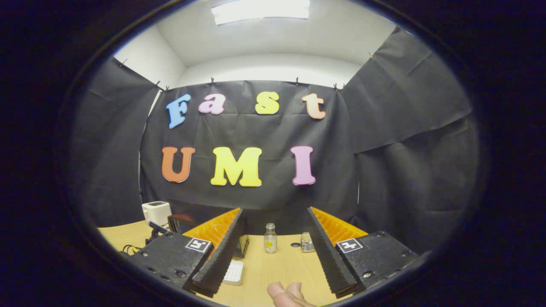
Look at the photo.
- the spot at (370, 228) camera distance: 599 mm.
- the spot at (292, 54) camera distance: 1514 mm.
- the spot at (210, 210) camera distance: 808 mm.
- the spot at (240, 159) camera distance: 931 mm.
